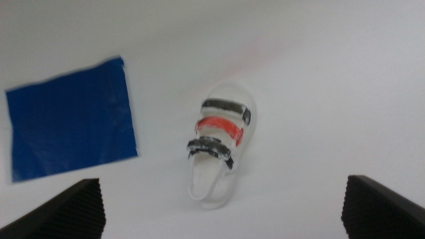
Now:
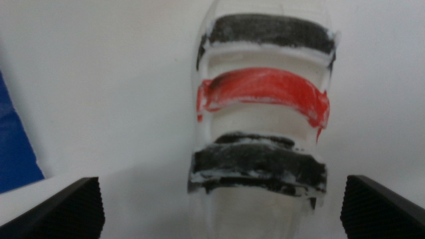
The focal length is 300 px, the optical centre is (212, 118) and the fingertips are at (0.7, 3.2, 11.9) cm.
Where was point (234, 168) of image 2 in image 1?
[198, 145]
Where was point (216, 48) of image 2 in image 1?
[204, 108]
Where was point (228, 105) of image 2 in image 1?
[203, 128]
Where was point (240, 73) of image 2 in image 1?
[209, 117]
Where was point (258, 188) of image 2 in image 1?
[206, 153]
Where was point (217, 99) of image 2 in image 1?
[200, 125]
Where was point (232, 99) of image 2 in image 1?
[204, 125]
